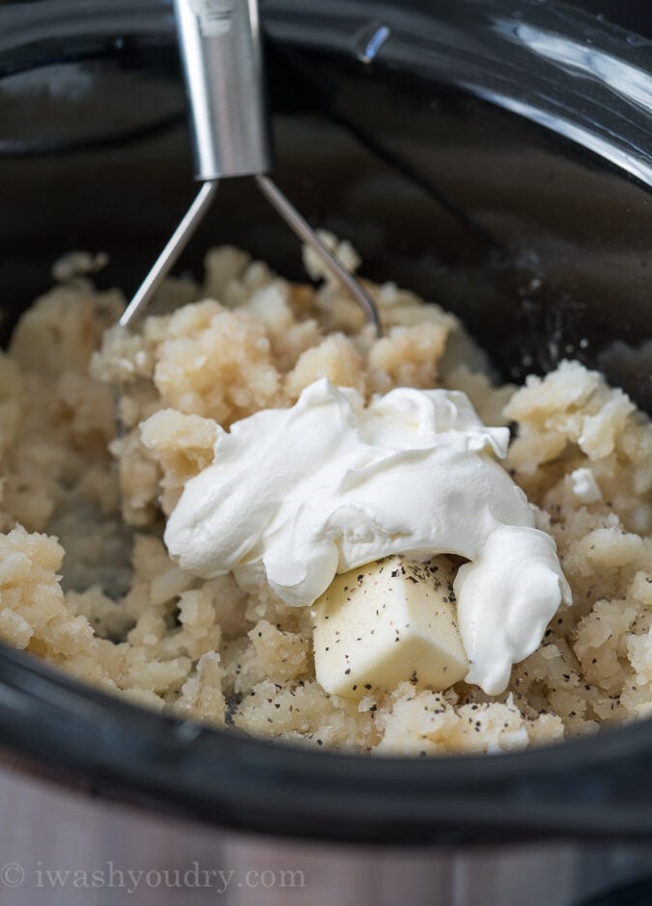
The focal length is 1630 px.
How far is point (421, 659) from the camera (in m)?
0.437
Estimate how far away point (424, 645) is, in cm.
43.3
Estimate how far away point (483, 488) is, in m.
0.463
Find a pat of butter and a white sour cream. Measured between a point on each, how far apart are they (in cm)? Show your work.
Pat of butter: at (388, 627), depth ≈ 43.6 cm
White sour cream: at (377, 509), depth ≈ 45.4 cm
Offset across the image ≈ 3.1 cm
Depth offset = 45.4 − 43.6 = 1.8 cm
Distance = √(offset across the image² + depth offset²) = √(3.1² + 1.8²) = 3.6 cm
